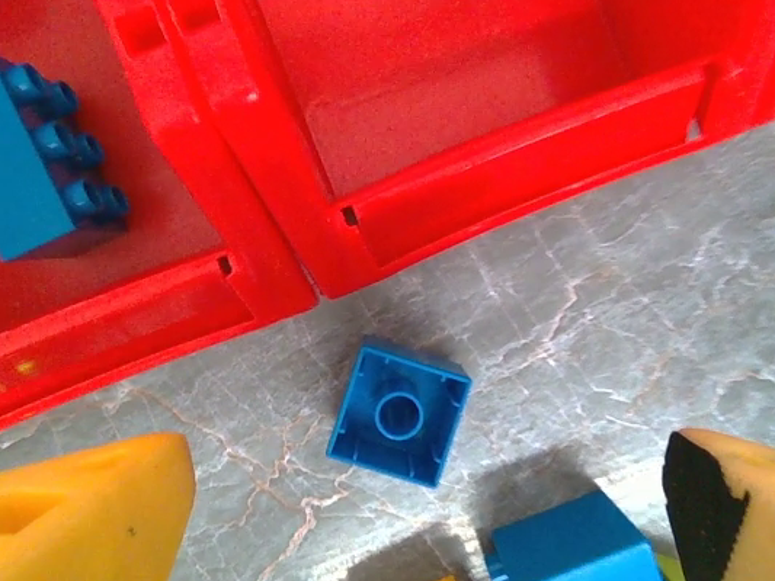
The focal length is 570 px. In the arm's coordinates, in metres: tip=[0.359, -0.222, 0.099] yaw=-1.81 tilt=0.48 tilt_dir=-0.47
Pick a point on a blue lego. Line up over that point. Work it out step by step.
Blue lego: at (407, 397)
Spot straight below the gripper: (393, 375)
Gap right in the image ≈ 0.003 m
Gap up in the image ≈ -0.005 m
Image right, in the arm's axes = (cos(yaw), sin(yaw)) = (cos(-1.81), sin(-1.81)) = (-0.237, -0.972)
Image up, in the arm's axes = (-sin(yaw), cos(yaw)) = (0.972, -0.237)
Move = gap right · image right + gap up · image up = 0.003 · (-0.237, -0.972) + (-0.005) · (0.972, -0.237) = (-0.006, -0.002) m
Target = tip + move = (0.359, -0.222) + (-0.006, -0.002) = (0.353, -0.224) m
Length of the move = √((-0.006)² + (-0.002)²) = 0.006 m
Lined up to begin with (within 0.02 m)? 0.006 < 0.02, so yes
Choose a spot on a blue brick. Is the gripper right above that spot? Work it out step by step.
Blue brick: at (582, 546)
Spot straight below the gripper: (393, 375)
Gap right in the image ≈ 0.051 m
Gap up in the image ≈ -0.047 m
Image right, in the arm's axes = (cos(yaw), sin(yaw)) = (cos(-1.81), sin(-1.81)) = (-0.237, -0.972)
Image up, in the arm's axes = (-sin(yaw), cos(yaw)) = (0.972, -0.237)
Move = gap right · image right + gap up · image up = 0.051 · (-0.237, -0.972) + (-0.047) · (0.972, -0.237) = (-0.058, -0.038) m
Target = tip + move = (0.359, -0.222) + (-0.058, -0.038) = (0.301, -0.260) m
Length of the move = √((-0.058)² + (-0.038)²) = 0.069 m
Lined up (within 0.02 m)? 0.069 ≥ 0.02, so no
